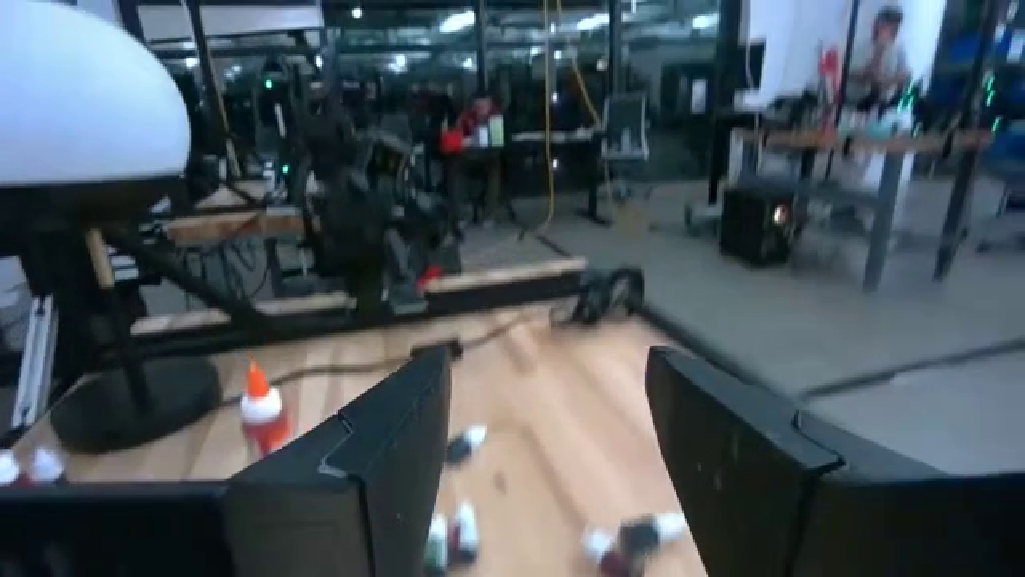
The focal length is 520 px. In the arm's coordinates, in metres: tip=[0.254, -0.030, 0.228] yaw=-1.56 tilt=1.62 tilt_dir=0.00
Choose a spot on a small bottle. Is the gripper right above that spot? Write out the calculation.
Small bottle: at (265, 415)
Going straight down, the gripper lands: below the picture
Error right in the picture: about -0.207 m
Error up in the picture: about 0.246 m
Picture right, in the arm's axes = (cos(yaw), sin(yaw)) = (cos(-1.56), sin(-1.56)) = (0.011, -1.000)
Picture up, in the arm's axes = (-sin(yaw), cos(yaw)) = (1.000, 0.011)
Move = error right * picture right + error up * picture up = -0.207 * (0.011, -1.000) + 0.246 * (1.000, 0.011) = (0.244, 0.210) m
Goal = tip + move = (0.254, -0.030) + (0.244, 0.210) = (0.498, 0.180) m
Length of the move = sqrt(0.244^2 + 0.210^2) = 0.322 m
Lined up (within 0.02 m)? 0.322 >= 0.02, so no
